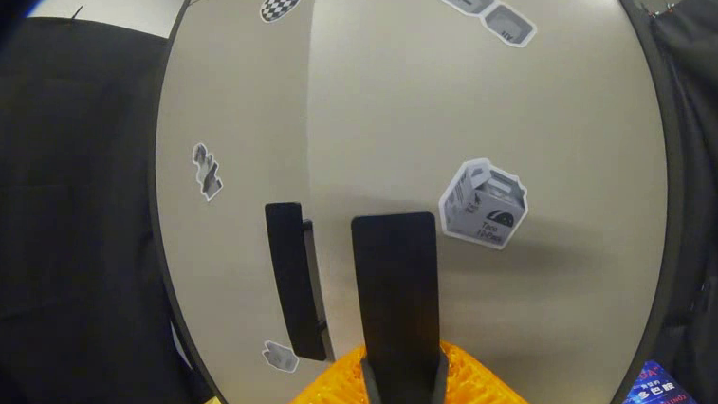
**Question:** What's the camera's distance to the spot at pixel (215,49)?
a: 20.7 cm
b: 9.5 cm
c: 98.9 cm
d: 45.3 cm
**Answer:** a

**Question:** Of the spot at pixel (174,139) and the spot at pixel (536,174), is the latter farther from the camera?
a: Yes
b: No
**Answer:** b

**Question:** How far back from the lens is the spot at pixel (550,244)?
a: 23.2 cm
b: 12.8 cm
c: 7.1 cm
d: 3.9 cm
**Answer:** b

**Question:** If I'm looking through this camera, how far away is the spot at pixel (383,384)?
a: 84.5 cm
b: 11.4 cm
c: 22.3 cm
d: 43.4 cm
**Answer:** b

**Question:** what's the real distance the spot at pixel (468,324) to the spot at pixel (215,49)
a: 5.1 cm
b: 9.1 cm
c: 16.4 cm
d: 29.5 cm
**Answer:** d

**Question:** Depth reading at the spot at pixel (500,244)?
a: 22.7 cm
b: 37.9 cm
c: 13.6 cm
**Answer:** c

